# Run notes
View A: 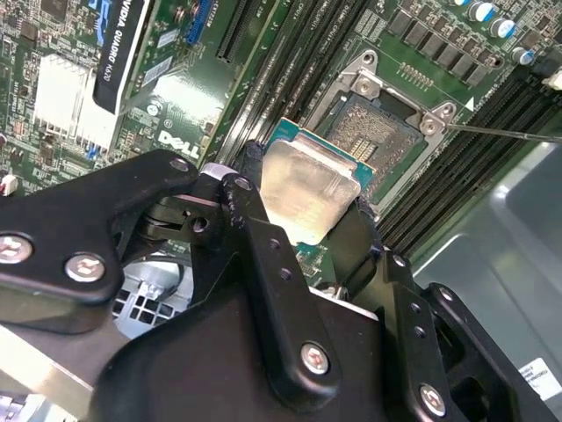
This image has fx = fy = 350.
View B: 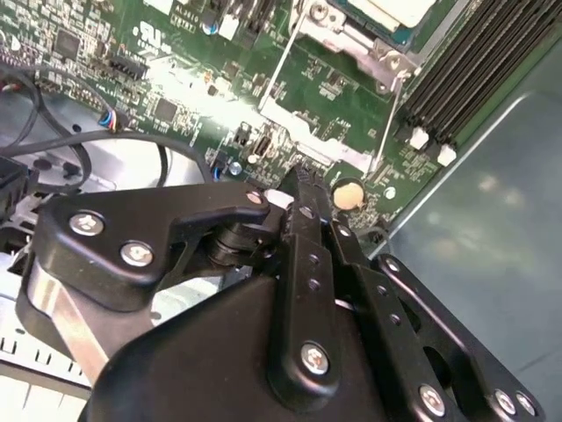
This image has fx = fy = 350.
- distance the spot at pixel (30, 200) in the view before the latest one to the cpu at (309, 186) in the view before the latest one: 0.102 meters.
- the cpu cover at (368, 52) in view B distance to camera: 0.177 meters.
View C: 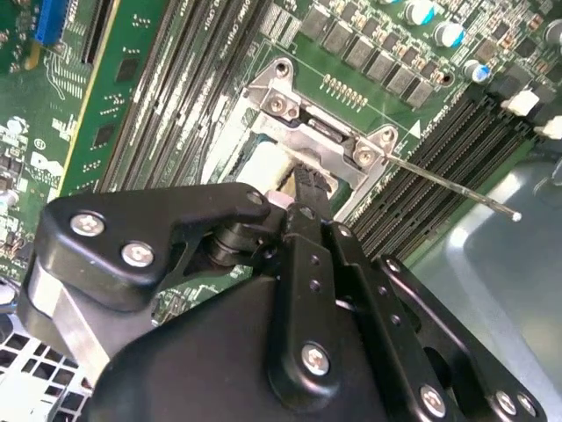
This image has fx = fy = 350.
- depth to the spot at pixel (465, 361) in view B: 0.090 meters.
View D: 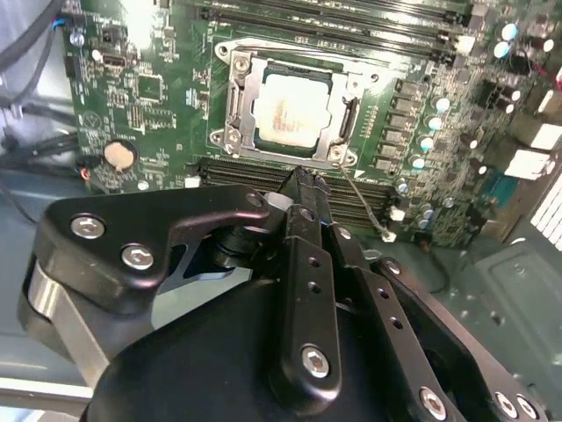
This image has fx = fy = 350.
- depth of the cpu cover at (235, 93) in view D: 0.216 meters.
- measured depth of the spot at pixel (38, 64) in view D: 0.228 meters.
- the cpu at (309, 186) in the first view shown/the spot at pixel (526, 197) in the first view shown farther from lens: The spot at pixel (526, 197) in the first view shown.
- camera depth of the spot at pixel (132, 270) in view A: 0.298 meters.
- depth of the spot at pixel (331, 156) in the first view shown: 0.139 meters.
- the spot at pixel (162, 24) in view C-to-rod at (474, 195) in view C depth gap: 0.034 meters.
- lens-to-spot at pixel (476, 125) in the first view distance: 0.202 meters.
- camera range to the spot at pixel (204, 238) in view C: 0.109 meters.
